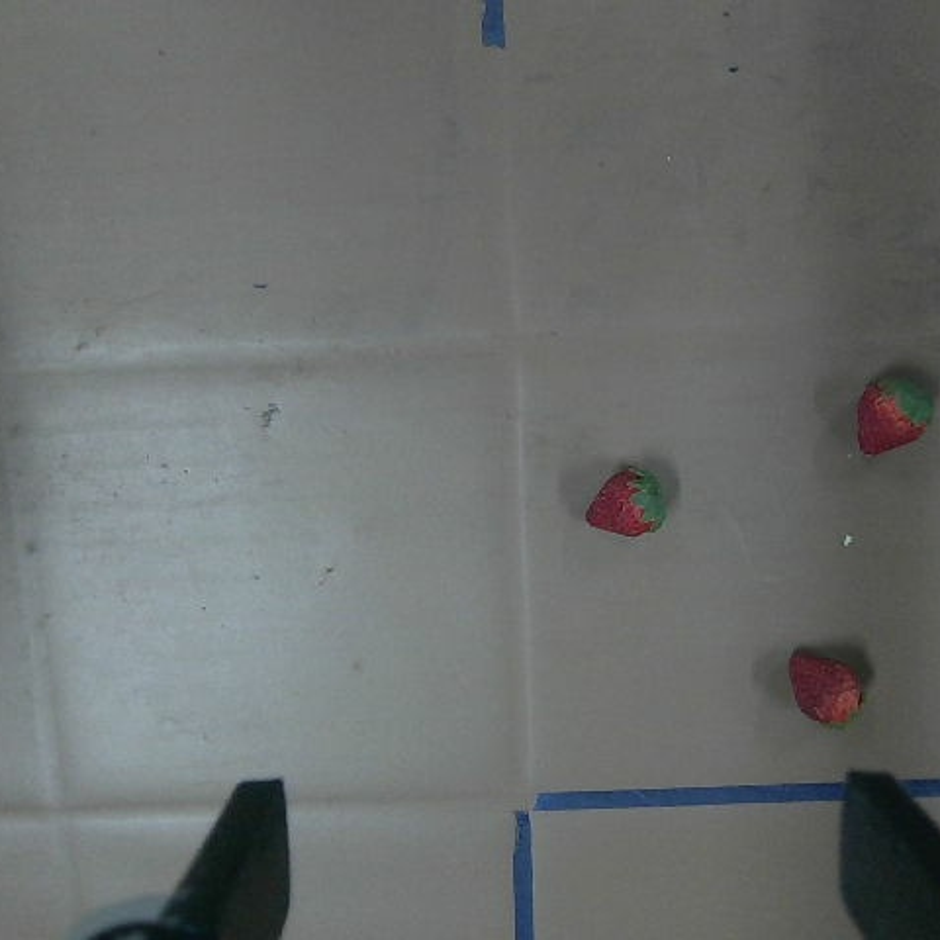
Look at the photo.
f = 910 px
Input: Give the horizontal offset in the image from the fingertips to the strawberry @ (x=629, y=508). Report lengths in inches. Roughly is fine. Answer in a sentence.
Output: With respect to the gripper tips, the lateral displacement of the strawberry @ (x=629, y=508) is 2 in to the right.
Input: Quick check: fingertips to the strawberry @ (x=629, y=508), along the approach axis, how far? Report lengths in inches. Roughly is fine. Answer in a sentence.
Output: The forward offset of the strawberry @ (x=629, y=508) from the gripper's fingertips along the gripper's pointing direction is 10 in.
